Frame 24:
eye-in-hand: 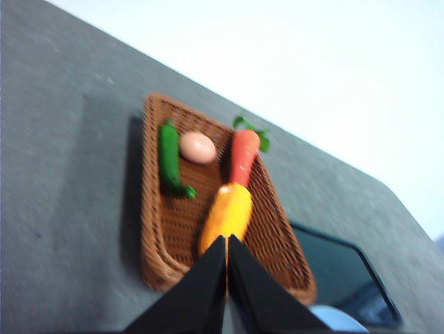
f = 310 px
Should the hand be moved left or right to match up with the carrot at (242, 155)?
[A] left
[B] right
[B] right

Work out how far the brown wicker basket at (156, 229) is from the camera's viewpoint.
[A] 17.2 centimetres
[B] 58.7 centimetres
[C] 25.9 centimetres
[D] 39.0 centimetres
[C] 25.9 centimetres

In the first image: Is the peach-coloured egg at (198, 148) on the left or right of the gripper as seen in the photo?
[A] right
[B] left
[B] left

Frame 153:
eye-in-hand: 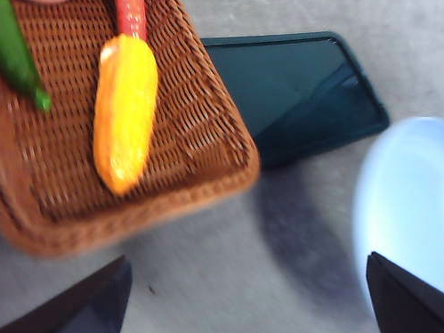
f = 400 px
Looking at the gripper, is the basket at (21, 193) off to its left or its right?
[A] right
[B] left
[B] left

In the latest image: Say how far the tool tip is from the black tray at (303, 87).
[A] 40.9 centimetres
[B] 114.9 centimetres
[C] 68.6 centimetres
[A] 40.9 centimetres

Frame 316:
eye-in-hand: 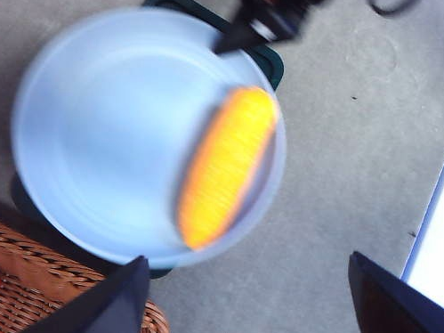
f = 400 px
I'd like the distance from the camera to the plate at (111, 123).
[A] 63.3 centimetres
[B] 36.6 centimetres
[B] 36.6 centimetres

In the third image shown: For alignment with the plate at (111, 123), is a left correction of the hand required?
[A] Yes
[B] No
[A] Yes

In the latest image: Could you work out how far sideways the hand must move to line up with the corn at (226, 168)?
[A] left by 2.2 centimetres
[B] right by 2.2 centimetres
[A] left by 2.2 centimetres

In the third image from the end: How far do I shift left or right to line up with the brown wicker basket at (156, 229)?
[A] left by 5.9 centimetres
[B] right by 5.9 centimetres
[A] left by 5.9 centimetres

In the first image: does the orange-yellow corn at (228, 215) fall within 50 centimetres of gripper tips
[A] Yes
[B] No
[A] Yes

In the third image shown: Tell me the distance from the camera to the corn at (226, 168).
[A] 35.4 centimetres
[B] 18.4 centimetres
[A] 35.4 centimetres

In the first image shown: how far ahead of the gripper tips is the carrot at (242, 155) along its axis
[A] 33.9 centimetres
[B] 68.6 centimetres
[A] 33.9 centimetres

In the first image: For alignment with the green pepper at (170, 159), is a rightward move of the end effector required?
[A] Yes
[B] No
[B] No

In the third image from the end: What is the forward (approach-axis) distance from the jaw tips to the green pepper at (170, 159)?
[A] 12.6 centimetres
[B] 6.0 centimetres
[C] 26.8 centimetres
[C] 26.8 centimetres

